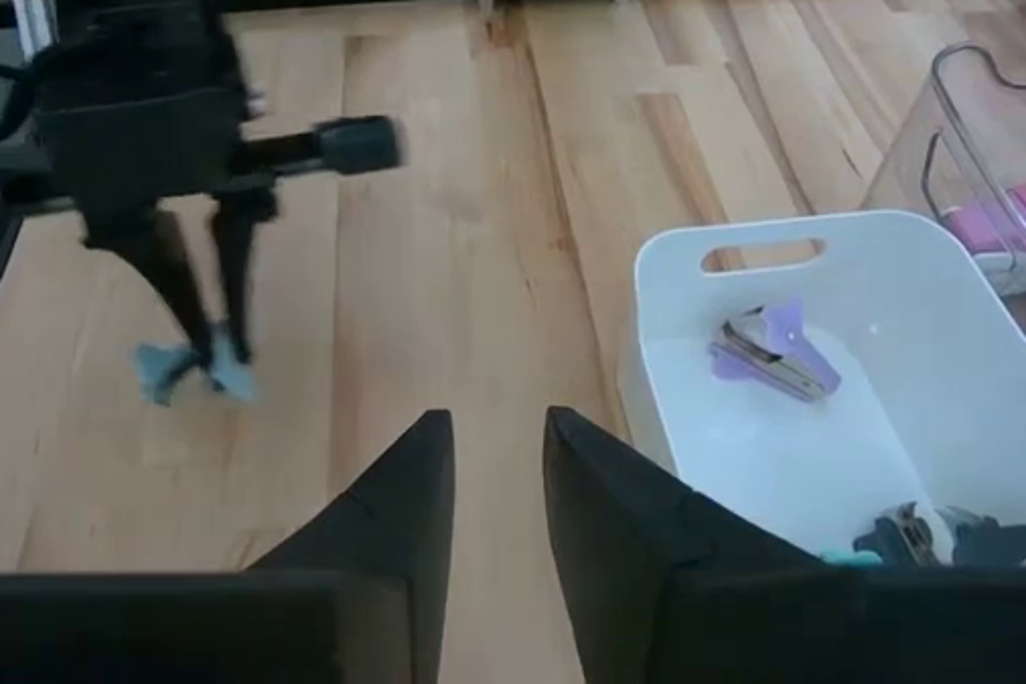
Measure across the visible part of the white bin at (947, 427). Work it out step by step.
Real size ≈ 14.3 cm
Edge pixels: (852, 541), (870, 213)
Size in the image = sqrt((870 - 852)^2 + (541 - 213)^2) = 328 px
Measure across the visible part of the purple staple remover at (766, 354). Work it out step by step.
Real size ≈ 4.2 cm
Edge pixels: (746, 313), (785, 392)
Size in the image = sqrt((785 - 746)^2 + (392 - 313)^2) = 88 px
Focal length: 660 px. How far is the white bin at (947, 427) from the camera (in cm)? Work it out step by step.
Depth = focal length * real size / size in the image = 660 * 14.3 / 328 = 28.8 cm
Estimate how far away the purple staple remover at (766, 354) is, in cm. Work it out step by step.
Depth = focal length * real size / size in the image = 660 * 4.2 / 88 = 31.5 cm
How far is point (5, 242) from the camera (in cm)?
39.7
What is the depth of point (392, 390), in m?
0.333
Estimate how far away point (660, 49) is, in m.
0.478
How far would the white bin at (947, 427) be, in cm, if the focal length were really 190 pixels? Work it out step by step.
Depth = focal length * real size / size in the image = 190 * 14.3 / 328 = 8.3 cm
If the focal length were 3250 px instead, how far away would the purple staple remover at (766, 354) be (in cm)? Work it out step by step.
Depth = focal length * real size / size in the image = 3250 * 4.2 / 88 = 155.1 cm
